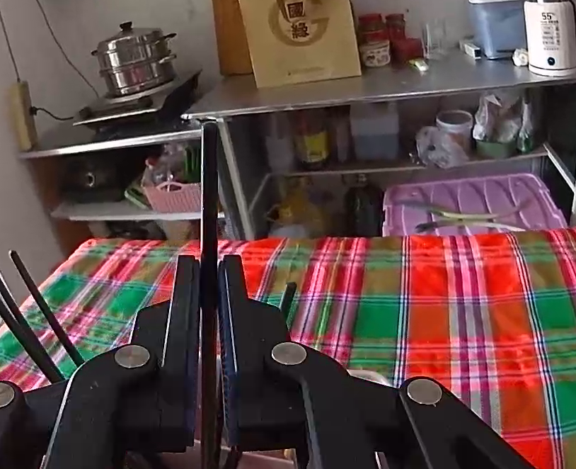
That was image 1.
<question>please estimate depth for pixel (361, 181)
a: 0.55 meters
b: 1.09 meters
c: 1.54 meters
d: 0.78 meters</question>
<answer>c: 1.54 meters</answer>
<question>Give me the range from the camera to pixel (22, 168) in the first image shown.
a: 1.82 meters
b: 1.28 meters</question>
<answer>b: 1.28 meters</answer>
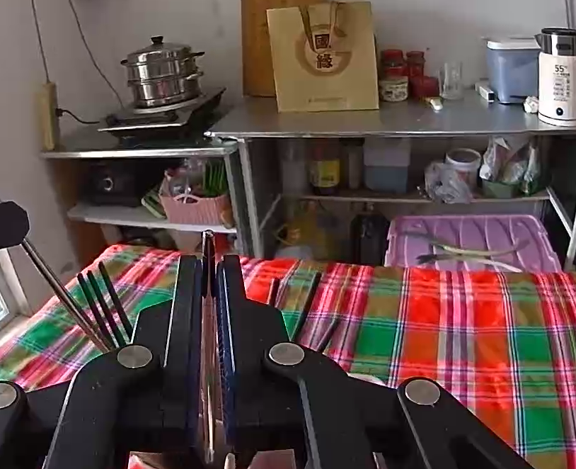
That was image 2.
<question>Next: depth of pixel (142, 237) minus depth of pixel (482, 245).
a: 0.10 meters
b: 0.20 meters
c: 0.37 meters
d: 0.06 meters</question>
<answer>c: 0.37 meters</answer>
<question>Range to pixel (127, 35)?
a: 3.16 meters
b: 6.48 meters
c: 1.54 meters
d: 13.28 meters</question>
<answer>c: 1.54 meters</answer>
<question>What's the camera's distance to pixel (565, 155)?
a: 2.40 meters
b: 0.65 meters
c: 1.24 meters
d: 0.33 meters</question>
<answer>c: 1.24 meters</answer>
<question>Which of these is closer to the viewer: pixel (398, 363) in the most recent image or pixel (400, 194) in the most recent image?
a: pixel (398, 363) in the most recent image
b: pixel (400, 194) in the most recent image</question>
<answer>a: pixel (398, 363) in the most recent image</answer>
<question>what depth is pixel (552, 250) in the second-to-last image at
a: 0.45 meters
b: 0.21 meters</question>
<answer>a: 0.45 meters</answer>
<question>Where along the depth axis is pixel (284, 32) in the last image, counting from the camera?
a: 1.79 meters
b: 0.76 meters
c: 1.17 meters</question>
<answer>c: 1.17 meters</answer>
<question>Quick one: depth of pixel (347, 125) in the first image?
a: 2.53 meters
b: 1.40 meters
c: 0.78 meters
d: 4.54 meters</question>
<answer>b: 1.40 meters</answer>
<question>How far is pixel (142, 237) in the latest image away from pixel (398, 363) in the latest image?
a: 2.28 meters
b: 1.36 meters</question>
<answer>b: 1.36 meters</answer>
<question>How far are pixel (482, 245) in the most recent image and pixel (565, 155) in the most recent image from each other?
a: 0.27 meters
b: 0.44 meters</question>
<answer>b: 0.44 meters</answer>
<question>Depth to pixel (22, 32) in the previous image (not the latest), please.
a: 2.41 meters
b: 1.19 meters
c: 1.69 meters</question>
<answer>b: 1.19 meters</answer>
